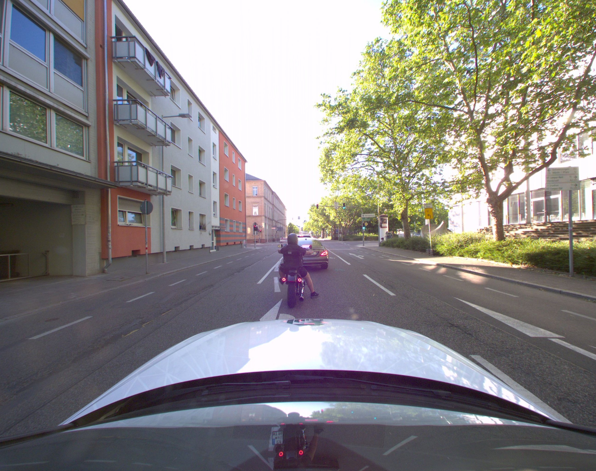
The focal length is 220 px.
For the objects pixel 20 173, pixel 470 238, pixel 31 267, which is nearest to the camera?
pixel 20 173

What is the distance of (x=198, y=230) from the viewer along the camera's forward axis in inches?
697

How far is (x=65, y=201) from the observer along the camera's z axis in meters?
8.64

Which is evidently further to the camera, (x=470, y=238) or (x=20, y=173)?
(x=470, y=238)

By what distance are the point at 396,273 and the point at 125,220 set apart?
12.8 meters

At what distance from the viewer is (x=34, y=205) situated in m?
9.08

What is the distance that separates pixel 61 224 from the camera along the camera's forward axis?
9052 millimetres

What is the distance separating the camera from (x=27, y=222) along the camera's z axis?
29.9 feet

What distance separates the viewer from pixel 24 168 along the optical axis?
254 inches

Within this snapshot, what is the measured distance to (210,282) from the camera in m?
7.77

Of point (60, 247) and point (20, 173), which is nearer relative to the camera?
point (20, 173)

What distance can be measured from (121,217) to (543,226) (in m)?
26.5

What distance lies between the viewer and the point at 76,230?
29.2 feet

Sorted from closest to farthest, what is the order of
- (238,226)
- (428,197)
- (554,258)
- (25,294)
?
1. (25,294)
2. (554,258)
3. (428,197)
4. (238,226)

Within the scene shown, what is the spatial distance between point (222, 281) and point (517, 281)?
386 inches

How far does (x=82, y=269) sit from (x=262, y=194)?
41024 mm

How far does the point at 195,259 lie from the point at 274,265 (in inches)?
267

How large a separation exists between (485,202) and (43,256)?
2018 centimetres

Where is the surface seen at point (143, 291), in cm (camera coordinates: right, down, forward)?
(-478, 171, 670)

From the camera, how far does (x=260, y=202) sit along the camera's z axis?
48.7 metres

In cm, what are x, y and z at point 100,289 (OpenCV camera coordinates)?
(-650, 176, 718)

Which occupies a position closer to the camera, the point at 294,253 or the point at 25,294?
the point at 294,253

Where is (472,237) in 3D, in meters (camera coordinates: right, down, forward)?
(10.28, 0.20, 13.49)
